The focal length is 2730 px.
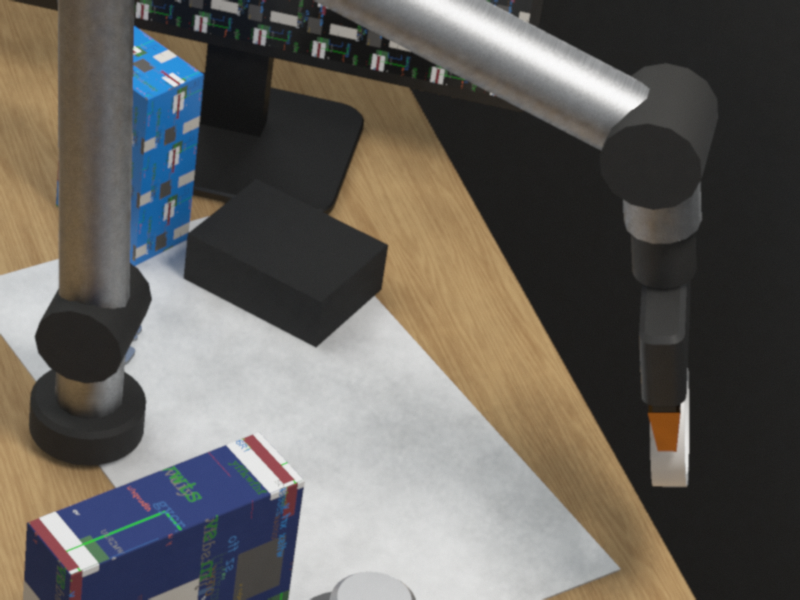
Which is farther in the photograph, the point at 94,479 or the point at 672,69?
the point at 94,479

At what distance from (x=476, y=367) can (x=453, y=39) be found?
0.504m

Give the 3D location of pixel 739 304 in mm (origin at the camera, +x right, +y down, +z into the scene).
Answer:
(324, 4, 2607)

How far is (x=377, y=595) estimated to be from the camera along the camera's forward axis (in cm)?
164.1

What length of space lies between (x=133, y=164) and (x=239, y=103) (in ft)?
0.681

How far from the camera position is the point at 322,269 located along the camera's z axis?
2.208 m

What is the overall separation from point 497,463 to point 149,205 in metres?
0.361

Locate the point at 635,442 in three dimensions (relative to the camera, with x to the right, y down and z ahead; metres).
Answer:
(0.248, 0.150, 2.880)

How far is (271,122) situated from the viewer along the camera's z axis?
95.34 inches

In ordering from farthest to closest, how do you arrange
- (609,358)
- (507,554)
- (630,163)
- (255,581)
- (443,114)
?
(443,114), (609,358), (507,554), (255,581), (630,163)

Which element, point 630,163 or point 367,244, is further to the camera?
point 367,244

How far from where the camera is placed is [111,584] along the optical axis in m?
1.805

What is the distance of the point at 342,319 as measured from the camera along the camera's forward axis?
7.313 ft

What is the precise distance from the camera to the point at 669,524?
2822 mm

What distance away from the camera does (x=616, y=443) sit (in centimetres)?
292.8

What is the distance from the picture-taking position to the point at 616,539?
2.082 meters

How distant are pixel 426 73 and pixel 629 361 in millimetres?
650
